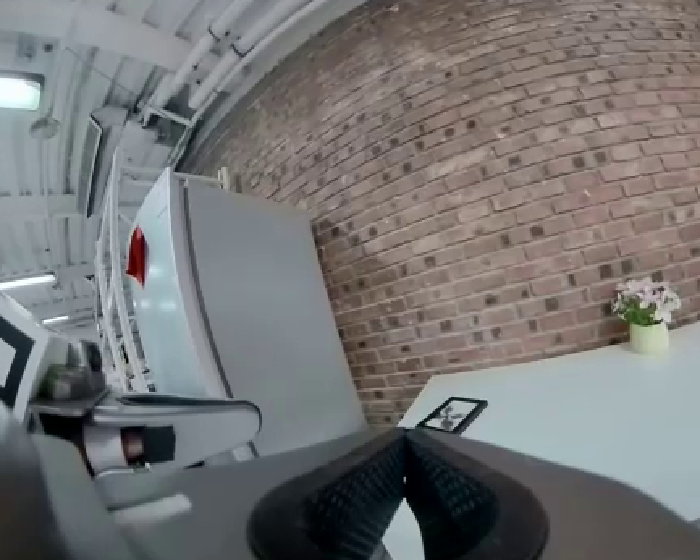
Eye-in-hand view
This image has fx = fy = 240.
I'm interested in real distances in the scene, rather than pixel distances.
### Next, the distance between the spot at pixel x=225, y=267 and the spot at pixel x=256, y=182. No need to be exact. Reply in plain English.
Straight-line distance, the spot at pixel x=225, y=267 to the spot at pixel x=256, y=182: 0.82 m.

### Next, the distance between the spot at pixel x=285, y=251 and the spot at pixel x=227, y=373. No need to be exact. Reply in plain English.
Straight-line distance, the spot at pixel x=285, y=251 to the spot at pixel x=227, y=373: 0.43 m.

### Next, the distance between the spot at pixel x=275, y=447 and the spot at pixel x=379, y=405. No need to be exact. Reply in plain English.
Straight-line distance, the spot at pixel x=275, y=447 to the spot at pixel x=379, y=405: 0.51 m.

